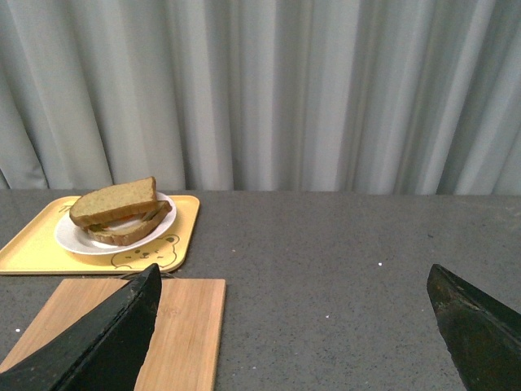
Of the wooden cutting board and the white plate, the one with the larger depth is the white plate.
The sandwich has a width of 14.0cm.
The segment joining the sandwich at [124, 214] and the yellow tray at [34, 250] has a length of 17.7cm.
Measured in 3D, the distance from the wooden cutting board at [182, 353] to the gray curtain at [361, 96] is 56.7cm.
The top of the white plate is 2.7cm above the table.
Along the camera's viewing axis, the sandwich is 53.6cm out.
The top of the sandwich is 8.5cm above the table.
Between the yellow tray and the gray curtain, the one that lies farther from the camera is the gray curtain.
